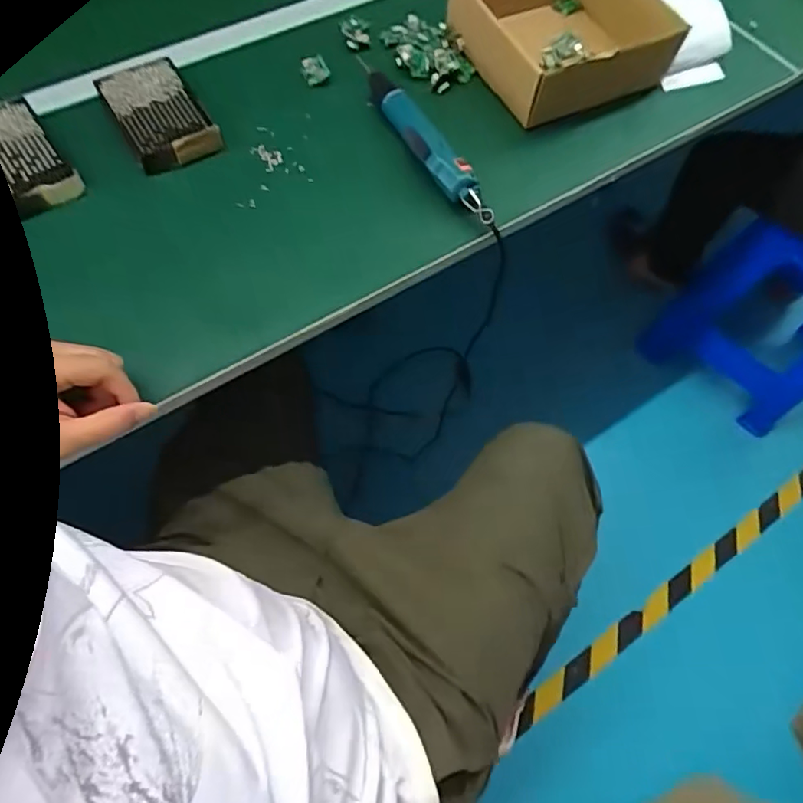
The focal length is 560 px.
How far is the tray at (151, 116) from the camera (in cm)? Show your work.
Edge pixels: (130, 67), (188, 165)
True size across the view ≈ 12.0 cm
Apparent size = √((188 - 130)² + (165 - 67)²) = 114 px
Distance = focal length × true size / apparent size = 560 × 12.0 / 114 = 58.9 cm
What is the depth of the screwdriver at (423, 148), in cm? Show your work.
Edge pixels: (359, 58), (494, 227)
True size across the view ≈ 23.0 cm
Apparent size = √((494 - 359)² + (227 - 58)²) = 216 px
Distance = focal length × true size / apparent size = 560 × 23.0 / 216 = 59.6 cm
